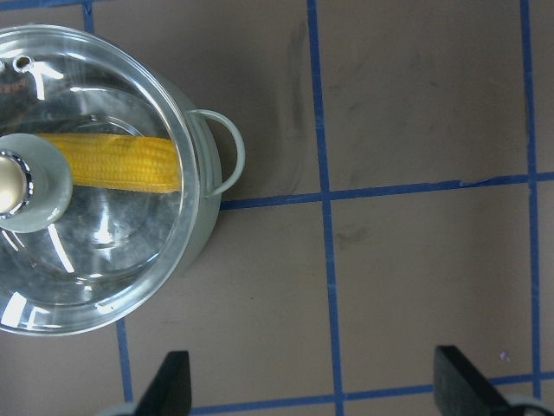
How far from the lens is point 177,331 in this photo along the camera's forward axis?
0.46 meters

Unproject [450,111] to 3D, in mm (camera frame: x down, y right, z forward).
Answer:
(-104, 186, 442)

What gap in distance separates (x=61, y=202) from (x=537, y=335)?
515mm

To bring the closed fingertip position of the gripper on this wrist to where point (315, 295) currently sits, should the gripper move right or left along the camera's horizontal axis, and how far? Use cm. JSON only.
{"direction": "right", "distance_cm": 2.7}

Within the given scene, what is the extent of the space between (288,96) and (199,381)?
13.38 inches

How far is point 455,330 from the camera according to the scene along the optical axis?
0.46m

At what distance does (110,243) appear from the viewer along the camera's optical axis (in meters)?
0.40

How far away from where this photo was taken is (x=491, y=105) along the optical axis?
44.3cm

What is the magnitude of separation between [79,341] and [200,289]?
0.15 meters

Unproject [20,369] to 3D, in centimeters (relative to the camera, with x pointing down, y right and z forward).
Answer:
(18.9, -30.2, 45.7)

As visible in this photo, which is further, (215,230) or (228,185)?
(215,230)

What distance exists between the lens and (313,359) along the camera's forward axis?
46.2cm

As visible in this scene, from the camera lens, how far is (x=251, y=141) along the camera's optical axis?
0.44 m

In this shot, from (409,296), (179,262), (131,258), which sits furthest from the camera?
(409,296)

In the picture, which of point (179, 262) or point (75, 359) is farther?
point (75, 359)

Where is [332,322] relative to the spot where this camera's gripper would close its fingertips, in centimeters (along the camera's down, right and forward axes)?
(7.5, 4.7, 30.0)

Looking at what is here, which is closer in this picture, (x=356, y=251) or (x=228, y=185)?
(x=228, y=185)

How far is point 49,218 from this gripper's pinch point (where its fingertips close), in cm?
21.6

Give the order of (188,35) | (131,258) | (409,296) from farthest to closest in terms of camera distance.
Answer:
(409,296) > (188,35) > (131,258)

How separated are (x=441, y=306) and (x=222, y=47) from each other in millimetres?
380

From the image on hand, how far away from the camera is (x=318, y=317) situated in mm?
458

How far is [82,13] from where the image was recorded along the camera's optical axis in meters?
0.43

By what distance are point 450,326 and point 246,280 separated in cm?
24.2

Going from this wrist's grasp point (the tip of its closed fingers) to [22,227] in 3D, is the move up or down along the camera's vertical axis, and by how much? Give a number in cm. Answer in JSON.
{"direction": "up", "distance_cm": 4.5}

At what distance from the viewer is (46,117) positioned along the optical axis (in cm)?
38.7

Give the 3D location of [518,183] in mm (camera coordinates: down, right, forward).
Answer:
(-25, 266, 451)

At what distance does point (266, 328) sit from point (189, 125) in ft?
0.84
